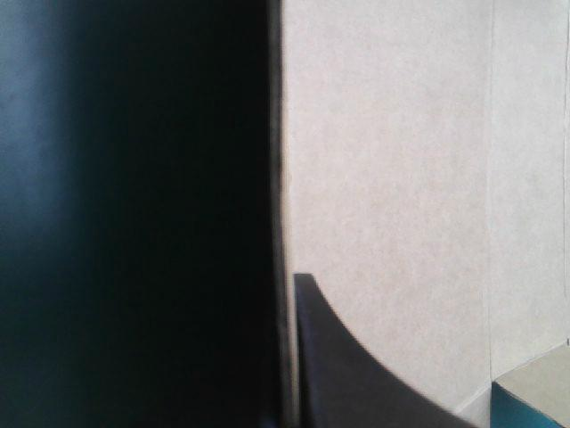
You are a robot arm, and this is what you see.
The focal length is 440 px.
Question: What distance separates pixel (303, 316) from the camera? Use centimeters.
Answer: ~9.3 cm

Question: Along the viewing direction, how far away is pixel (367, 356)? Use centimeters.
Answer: ~7.8 cm

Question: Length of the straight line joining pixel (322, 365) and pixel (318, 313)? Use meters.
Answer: ~0.019 m

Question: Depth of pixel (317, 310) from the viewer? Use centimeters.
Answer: ~9.4 cm

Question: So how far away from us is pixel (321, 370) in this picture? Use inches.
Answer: ~2.9 in

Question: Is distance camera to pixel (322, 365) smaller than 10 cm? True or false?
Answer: true

